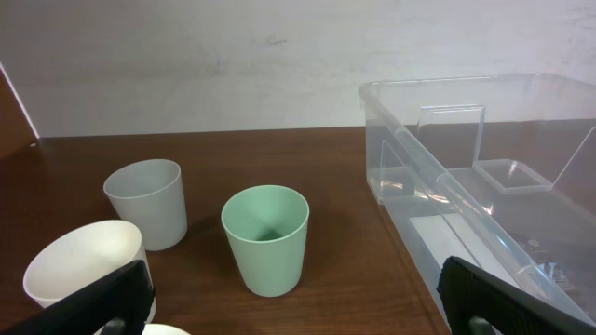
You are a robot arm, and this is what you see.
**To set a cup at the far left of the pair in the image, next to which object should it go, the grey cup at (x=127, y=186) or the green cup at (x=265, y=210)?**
the grey cup

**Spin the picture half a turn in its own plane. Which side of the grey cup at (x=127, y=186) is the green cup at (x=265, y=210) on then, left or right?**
left

